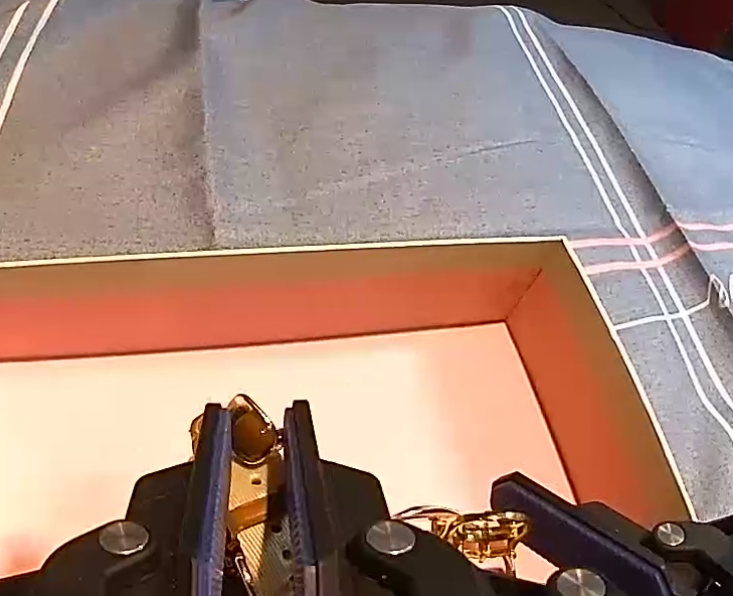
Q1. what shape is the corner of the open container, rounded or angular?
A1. it's angular, with straight sides meeting at a sharp corner.

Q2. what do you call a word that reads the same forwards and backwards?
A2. a palindrome

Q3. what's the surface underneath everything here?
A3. it's a grey-blue fabric with white and reddish stripes.

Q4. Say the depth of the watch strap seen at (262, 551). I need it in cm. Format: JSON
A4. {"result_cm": 11.4}

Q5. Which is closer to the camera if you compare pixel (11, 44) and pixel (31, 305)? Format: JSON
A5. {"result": "pixel (31, 305)"}

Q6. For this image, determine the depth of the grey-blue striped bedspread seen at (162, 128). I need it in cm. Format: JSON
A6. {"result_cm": 24.0}

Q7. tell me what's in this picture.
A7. a dark robot gripper is over an open box with a pale bottom, with a gold strap with holes and a buckle between its fingers, another shiny gold item to the right, and a grey-blue striped cloth behind.

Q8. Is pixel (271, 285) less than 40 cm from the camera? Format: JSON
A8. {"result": true}

